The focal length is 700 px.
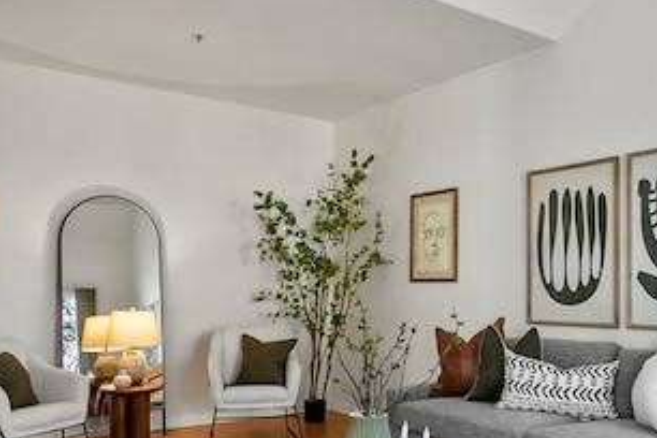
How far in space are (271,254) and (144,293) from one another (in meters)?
1.11

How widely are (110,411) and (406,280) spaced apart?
92.9 inches

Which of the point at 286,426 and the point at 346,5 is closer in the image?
the point at 346,5

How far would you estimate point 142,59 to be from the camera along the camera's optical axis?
5.11m

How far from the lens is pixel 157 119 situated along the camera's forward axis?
582 cm

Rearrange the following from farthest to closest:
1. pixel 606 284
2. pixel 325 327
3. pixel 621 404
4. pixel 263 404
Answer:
1. pixel 325 327
2. pixel 263 404
3. pixel 606 284
4. pixel 621 404

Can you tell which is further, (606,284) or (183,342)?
(183,342)

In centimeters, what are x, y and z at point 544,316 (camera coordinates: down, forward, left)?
(62, 431, -138)

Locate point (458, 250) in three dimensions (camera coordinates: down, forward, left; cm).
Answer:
(23, 506, -95)

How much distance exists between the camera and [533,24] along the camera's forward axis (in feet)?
14.0

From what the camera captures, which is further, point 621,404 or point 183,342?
point 183,342

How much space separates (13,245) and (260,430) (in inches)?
85.7

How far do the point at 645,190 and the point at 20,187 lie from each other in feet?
13.5

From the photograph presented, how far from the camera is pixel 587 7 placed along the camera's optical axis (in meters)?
4.25

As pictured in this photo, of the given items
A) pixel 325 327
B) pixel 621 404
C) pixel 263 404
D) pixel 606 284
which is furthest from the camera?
pixel 325 327

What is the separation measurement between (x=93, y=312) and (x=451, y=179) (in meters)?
2.79

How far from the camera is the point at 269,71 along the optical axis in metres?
5.29

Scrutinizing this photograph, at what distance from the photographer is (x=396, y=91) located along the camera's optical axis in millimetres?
5627

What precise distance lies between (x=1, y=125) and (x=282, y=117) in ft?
7.05

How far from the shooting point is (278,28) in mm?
4493

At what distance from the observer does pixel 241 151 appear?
242 inches

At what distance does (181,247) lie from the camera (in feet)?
19.0

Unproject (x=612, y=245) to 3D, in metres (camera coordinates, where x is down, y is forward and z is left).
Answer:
(0.15, 3.90, -1.64)
